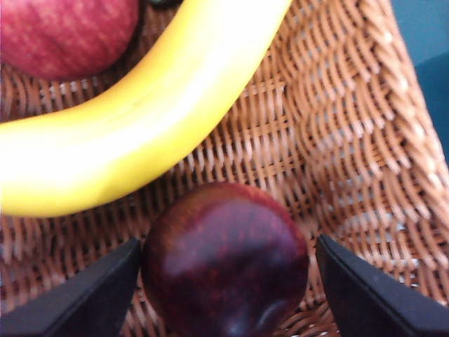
lateral and vertical fingertip move to the brighter red fruit	left 6.0 centimeters; up 7.7 centimeters
TCP aim correction toward the yellow banana	left 3.5 centimeters; up 4.6 centimeters
the yellow banana depth along approach from fingertips	1.6 centimeters
gap fingertips the plum	2.3 centimeters
